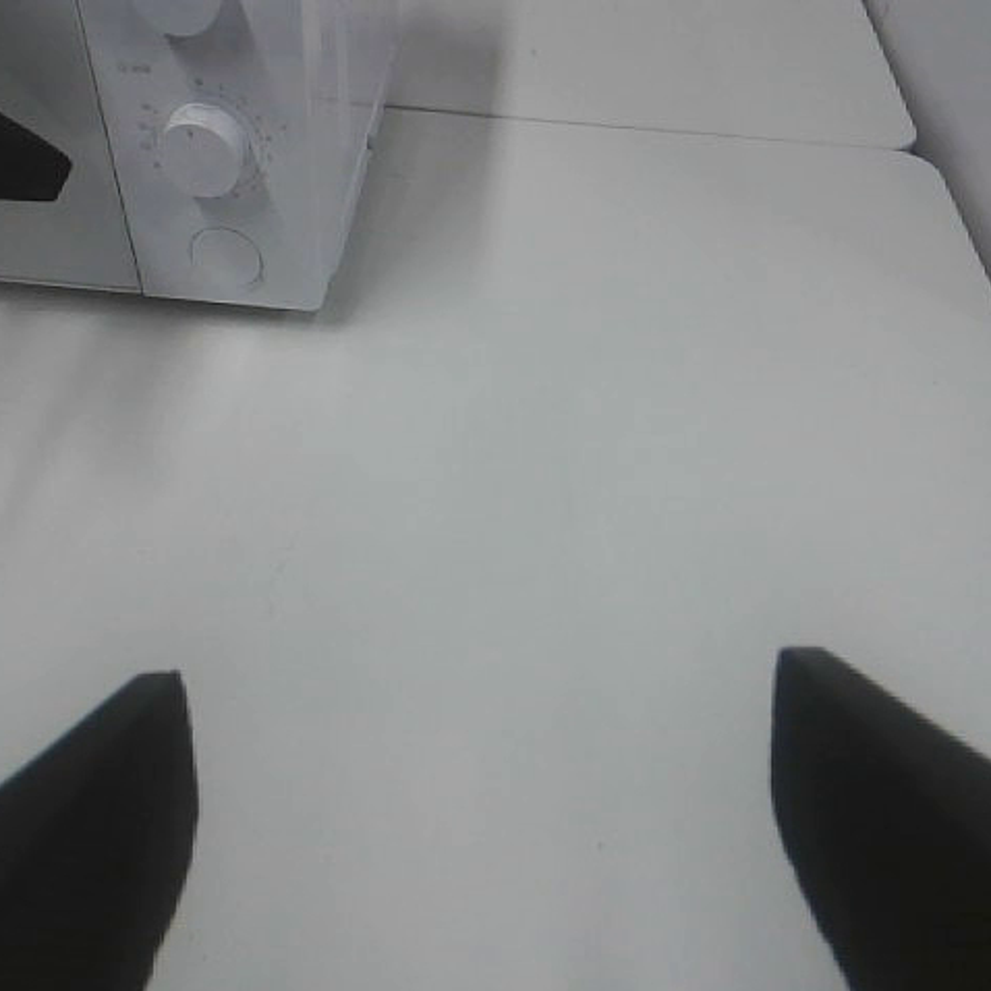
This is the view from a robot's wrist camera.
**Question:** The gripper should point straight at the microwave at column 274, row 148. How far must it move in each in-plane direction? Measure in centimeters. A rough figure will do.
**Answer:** 8 cm left; 4 cm up

